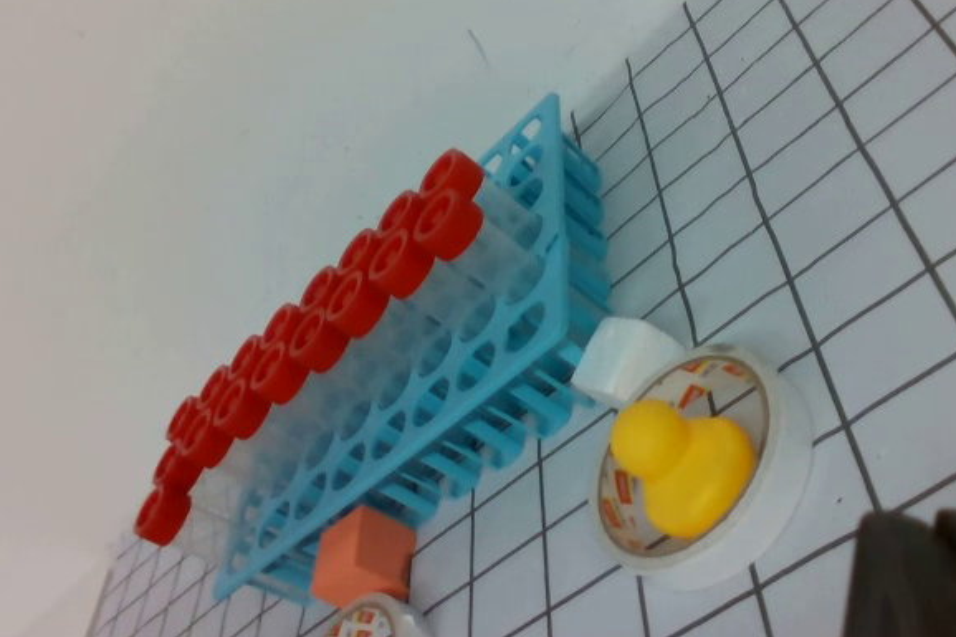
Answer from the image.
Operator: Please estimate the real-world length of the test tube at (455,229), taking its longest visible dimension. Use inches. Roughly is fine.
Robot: About 2 inches, I think.
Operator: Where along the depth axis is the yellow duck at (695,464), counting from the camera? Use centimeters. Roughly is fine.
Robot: I'd say 33 centimeters.
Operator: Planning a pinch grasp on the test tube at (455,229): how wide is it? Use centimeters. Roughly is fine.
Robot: About 2 centimeters, judging by the image.
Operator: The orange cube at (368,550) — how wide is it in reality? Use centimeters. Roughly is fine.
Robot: Looks like 4 centimeters.
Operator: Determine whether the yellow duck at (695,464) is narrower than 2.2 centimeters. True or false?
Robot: False
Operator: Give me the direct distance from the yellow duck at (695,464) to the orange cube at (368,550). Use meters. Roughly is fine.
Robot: About 0.17 meters, straight-line.
